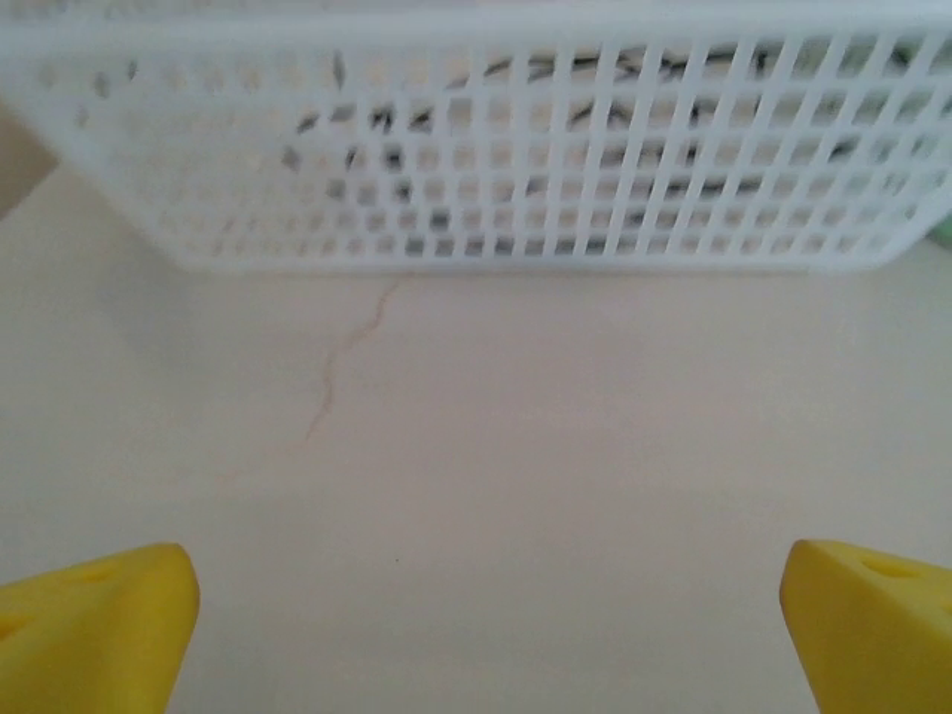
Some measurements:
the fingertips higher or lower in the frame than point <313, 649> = Higher
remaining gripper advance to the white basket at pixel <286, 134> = 0.099 m
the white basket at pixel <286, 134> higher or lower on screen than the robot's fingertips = Higher
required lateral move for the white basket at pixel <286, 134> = Left
